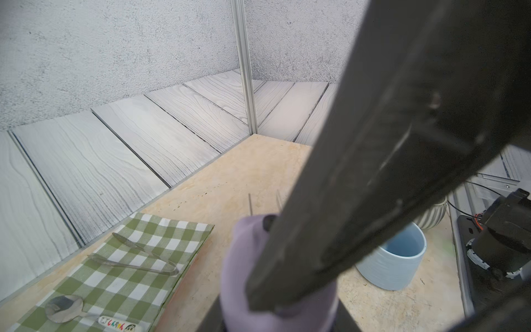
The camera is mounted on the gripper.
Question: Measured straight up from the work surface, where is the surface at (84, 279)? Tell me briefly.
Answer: Measured up from the work surface, the surface at (84, 279) is at 1.7cm.

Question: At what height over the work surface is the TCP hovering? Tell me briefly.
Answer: The fingertips are 24.6cm off the work surface.

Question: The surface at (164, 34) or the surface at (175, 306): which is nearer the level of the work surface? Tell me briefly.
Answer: Of the surface at (164, 34) and the surface at (175, 306), the surface at (175, 306) is lower.

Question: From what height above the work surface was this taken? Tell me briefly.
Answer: The camera is 34.3cm above the work surface.

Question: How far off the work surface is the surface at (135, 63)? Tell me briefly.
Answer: The surface at (135, 63) is 29.8cm above the work surface.

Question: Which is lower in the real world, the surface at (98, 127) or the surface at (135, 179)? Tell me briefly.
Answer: Of the surface at (98, 127) and the surface at (135, 179), the surface at (135, 179) is lower.

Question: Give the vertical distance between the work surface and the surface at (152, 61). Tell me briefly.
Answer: Relative to the work surface, the height of the surface at (152, 61) is 29.8cm.

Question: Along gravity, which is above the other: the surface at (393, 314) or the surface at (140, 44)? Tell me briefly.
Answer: The one that's higher is the surface at (140, 44).

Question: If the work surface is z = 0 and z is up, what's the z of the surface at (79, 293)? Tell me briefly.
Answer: Measured up from the work surface, the surface at (79, 293) is at 1.6cm.

